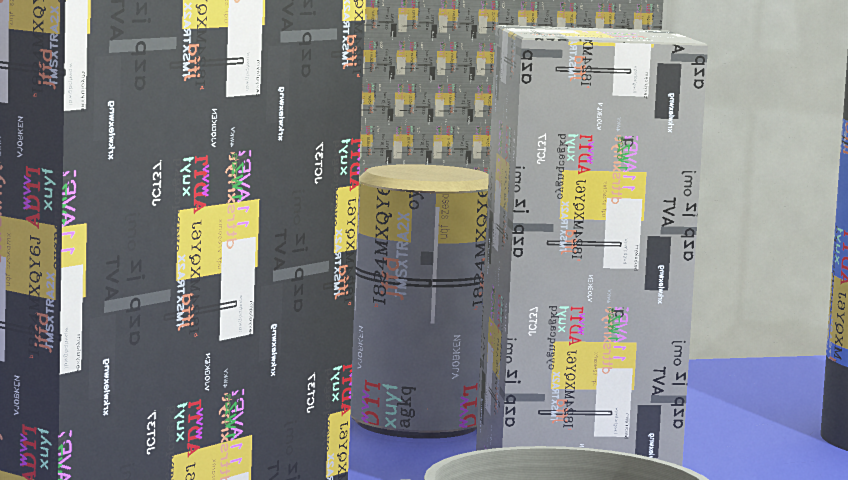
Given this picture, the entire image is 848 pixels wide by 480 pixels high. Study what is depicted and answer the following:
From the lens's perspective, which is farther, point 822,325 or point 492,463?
point 822,325

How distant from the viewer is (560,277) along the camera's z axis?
0.953 meters

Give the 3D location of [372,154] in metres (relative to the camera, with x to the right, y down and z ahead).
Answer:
(-0.090, -0.150, 4.072)

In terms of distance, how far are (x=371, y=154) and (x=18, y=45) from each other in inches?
127.33

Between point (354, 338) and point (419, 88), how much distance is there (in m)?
2.994

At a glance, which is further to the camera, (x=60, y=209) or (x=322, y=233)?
(x=322, y=233)

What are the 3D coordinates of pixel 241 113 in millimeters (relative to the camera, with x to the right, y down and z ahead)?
(-71, -49, 906)

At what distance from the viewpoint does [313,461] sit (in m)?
0.972

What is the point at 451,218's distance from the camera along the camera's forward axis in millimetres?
1070

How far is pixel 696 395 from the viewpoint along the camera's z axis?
1.202 m

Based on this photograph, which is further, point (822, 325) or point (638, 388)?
point (822, 325)

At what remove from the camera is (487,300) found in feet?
3.312

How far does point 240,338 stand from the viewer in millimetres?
924

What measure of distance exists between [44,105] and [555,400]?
0.842 ft

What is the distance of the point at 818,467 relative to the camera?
1.066 metres

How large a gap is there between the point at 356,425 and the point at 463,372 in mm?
62

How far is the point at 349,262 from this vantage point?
0.975 m
